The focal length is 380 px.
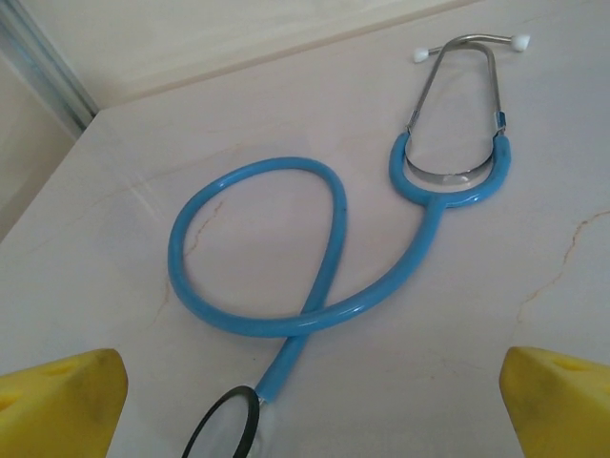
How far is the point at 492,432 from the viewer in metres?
0.129

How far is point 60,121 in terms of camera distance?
0.461 m

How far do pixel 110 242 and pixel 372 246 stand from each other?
0.614 ft

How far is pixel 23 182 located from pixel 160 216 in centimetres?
23.7

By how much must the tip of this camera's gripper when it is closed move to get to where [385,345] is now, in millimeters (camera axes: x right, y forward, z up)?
(33, 67, -15)

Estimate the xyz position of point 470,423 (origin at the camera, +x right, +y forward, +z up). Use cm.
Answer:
(5.9, 13.3, -6.9)

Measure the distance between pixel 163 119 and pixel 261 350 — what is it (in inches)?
11.75

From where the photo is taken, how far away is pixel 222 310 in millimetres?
198

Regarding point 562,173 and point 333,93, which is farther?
point 333,93

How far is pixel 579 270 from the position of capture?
0.522ft

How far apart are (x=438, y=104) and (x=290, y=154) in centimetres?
11.3

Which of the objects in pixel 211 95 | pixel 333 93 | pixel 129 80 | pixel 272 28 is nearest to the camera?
pixel 333 93

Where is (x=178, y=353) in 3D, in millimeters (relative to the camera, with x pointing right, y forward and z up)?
(-64, 187, -63)

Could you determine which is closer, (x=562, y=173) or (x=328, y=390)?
(x=328, y=390)

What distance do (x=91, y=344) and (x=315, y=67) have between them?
30.3 cm

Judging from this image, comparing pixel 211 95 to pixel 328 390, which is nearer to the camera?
pixel 328 390

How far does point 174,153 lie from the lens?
12.96 inches

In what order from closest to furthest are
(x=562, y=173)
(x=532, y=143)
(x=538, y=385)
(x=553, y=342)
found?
(x=538, y=385)
(x=553, y=342)
(x=562, y=173)
(x=532, y=143)

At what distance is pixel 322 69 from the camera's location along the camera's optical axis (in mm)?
361

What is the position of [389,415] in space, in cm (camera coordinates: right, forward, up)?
(3.2, 14.2, -7.1)

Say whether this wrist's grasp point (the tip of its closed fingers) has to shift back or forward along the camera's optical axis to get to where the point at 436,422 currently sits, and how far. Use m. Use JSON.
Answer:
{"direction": "forward", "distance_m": 0.042}

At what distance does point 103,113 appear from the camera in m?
0.450

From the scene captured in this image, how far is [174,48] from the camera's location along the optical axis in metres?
0.440

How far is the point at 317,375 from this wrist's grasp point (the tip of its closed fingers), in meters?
0.072

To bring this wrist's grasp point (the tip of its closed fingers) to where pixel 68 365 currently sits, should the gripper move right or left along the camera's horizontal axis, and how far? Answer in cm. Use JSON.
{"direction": "left", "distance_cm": 5.5}

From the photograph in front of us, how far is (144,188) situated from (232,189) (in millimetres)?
86

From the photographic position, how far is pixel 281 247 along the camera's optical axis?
21.6 centimetres
